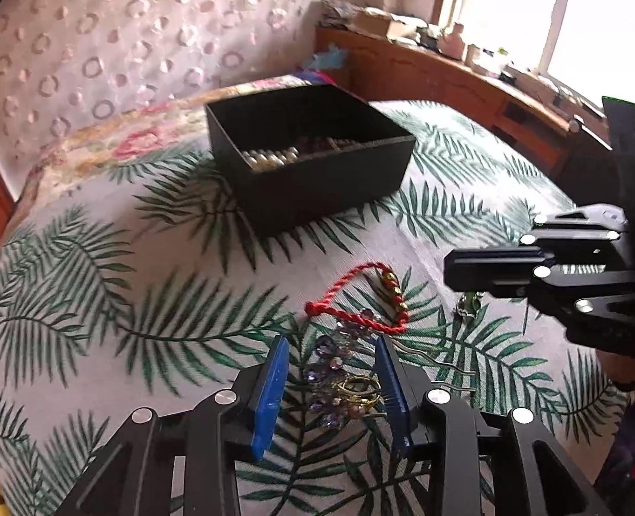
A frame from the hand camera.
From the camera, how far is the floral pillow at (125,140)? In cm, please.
83.7 cm
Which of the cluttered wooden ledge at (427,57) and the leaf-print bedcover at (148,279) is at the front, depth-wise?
The leaf-print bedcover
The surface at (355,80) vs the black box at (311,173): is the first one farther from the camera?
Yes
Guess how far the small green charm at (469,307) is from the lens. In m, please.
0.164 m
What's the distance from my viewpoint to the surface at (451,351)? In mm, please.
147 mm
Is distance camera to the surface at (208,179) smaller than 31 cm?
Yes
